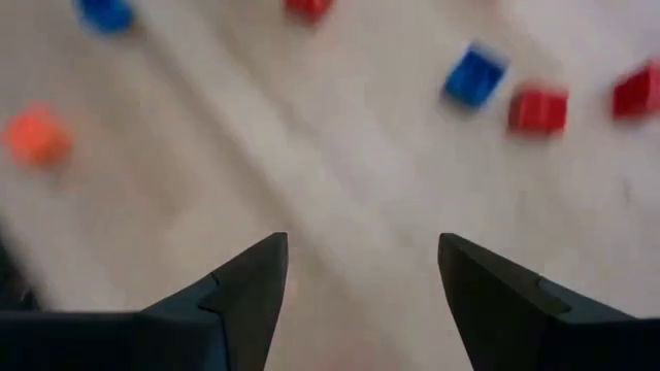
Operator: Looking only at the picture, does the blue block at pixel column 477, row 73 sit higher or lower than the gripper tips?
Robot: higher
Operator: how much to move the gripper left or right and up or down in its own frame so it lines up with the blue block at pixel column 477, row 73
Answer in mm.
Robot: 92 millimetres right and 48 millimetres up
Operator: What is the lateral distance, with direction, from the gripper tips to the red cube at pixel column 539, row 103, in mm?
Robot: 134 millimetres right
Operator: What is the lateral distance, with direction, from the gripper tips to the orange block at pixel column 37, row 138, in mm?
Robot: 228 millimetres left
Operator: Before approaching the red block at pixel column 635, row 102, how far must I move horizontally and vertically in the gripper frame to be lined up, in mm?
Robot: 201 millimetres right and 30 millimetres up
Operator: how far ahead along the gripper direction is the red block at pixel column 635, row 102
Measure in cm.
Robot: roughly 14.2 centimetres
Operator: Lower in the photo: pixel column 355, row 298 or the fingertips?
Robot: pixel column 355, row 298
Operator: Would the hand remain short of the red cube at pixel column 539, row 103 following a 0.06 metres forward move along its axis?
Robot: yes
